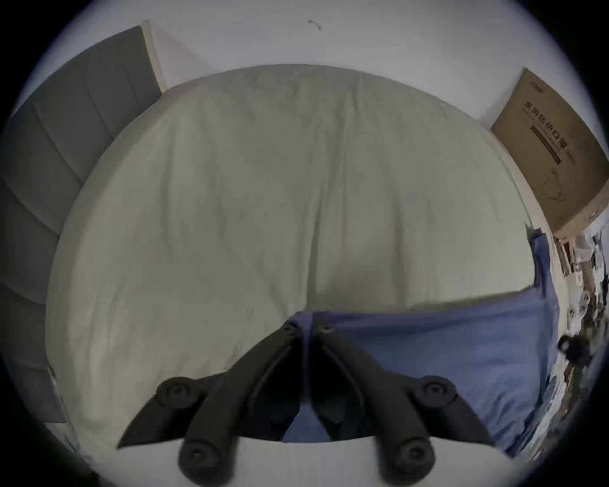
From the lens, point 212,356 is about 11.0 cm away.
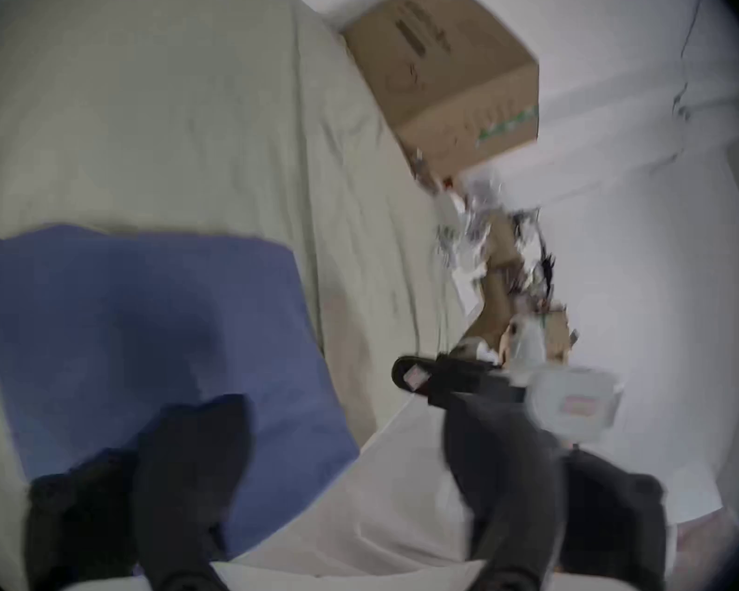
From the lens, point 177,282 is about 13.6 cm away.
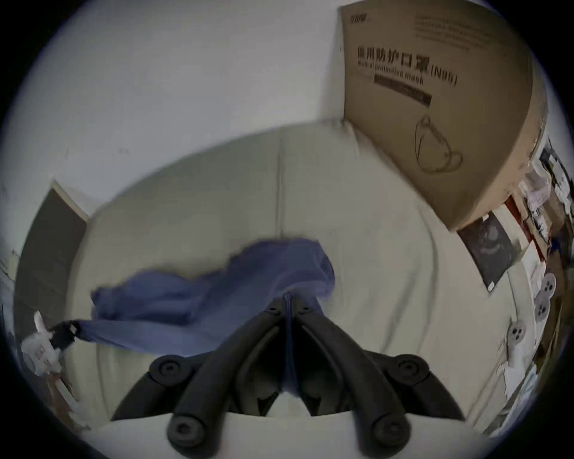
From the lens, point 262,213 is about 32.8 cm away.
